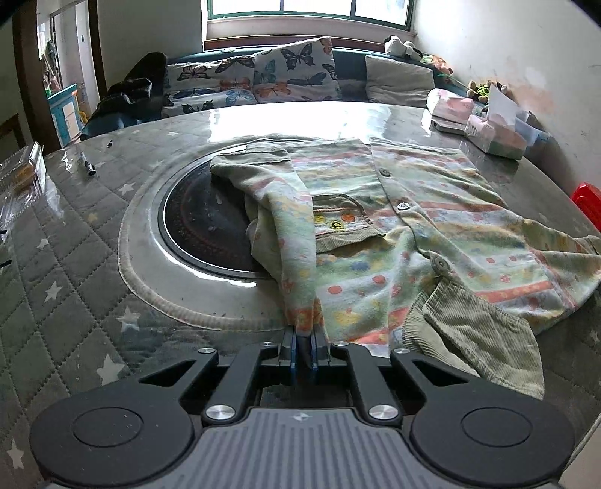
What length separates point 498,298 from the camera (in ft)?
0.618

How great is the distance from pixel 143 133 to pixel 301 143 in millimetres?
311

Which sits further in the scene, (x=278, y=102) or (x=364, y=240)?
(x=278, y=102)

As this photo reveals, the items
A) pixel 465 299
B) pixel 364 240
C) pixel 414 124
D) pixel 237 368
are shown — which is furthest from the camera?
pixel 414 124

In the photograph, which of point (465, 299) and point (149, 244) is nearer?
point (465, 299)

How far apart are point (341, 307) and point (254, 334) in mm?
60

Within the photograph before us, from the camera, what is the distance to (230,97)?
1423 mm

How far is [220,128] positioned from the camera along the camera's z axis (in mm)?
417

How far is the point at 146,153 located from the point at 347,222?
0.330 metres

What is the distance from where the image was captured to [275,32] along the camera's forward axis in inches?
72.91

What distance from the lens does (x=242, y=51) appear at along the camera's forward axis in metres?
1.446

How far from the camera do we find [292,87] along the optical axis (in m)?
1.555

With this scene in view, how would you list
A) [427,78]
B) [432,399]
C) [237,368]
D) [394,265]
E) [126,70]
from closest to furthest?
[432,399], [237,368], [394,265], [126,70], [427,78]

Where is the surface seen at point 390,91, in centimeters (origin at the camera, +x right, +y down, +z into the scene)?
(63.6, -124.3, 166.3)

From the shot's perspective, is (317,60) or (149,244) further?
(317,60)

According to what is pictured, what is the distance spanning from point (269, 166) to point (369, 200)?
11.9 cm

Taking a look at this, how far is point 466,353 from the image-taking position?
0.495 feet

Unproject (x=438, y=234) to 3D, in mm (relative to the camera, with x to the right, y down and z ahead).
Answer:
(125, -27, 234)

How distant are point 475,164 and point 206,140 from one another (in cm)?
44.0

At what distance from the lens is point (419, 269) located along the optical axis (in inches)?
8.12

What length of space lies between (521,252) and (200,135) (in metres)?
0.473

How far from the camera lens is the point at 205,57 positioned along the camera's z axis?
141.2 cm

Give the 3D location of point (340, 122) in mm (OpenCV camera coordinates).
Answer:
(67, -248, 443)
